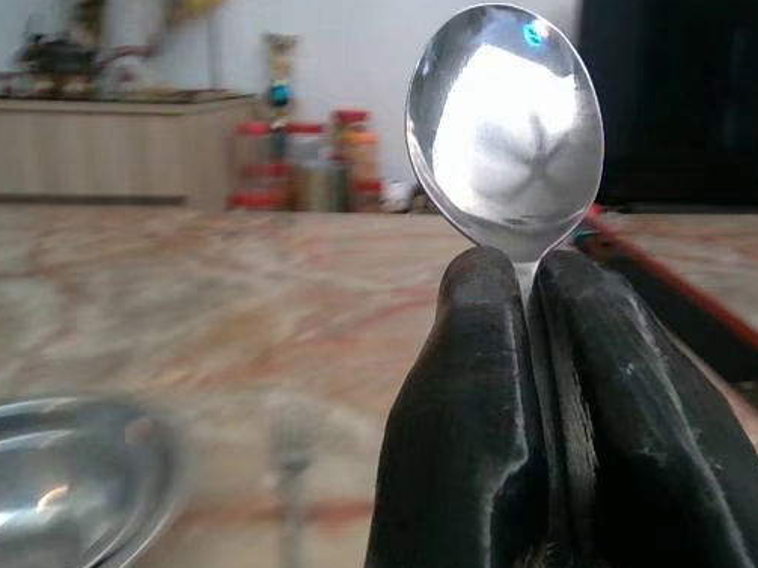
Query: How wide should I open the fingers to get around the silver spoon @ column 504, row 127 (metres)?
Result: 0.047 m
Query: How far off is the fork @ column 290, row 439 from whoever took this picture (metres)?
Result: 0.383 m
